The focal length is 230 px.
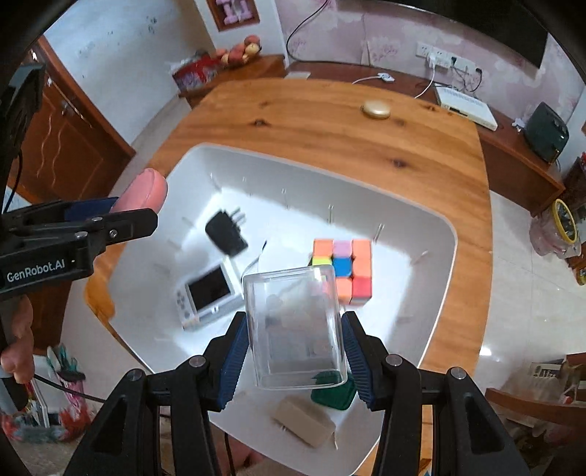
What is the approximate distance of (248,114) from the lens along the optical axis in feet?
1.21

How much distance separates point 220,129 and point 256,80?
208 millimetres

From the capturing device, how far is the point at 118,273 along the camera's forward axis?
199 millimetres

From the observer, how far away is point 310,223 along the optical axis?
0.872ft

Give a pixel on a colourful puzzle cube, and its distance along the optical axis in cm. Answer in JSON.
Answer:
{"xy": [344, 269], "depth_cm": 19.0}

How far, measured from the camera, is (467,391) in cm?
5.1

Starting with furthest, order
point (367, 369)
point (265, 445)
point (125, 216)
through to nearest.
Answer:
point (265, 445)
point (125, 216)
point (367, 369)

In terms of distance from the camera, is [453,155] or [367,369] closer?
[367,369]

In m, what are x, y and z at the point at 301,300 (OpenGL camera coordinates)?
(0.002, -0.020, -0.110)

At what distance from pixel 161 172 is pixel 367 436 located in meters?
0.50

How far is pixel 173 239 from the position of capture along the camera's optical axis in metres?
0.27

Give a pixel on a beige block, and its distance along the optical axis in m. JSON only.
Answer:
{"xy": [304, 421], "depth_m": 0.165}

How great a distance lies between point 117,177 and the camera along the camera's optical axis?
56.69 inches

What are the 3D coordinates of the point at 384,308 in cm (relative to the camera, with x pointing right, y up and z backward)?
(9.3, -5.2, -22.2)

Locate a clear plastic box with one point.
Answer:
[295, 326]

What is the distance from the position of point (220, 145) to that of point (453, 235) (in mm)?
374

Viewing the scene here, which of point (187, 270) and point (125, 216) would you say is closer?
point (125, 216)

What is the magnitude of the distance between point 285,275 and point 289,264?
0.393ft

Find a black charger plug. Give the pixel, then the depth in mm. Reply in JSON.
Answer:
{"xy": [225, 234], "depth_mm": 254}

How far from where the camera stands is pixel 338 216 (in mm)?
242

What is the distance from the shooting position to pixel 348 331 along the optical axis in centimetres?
10.2
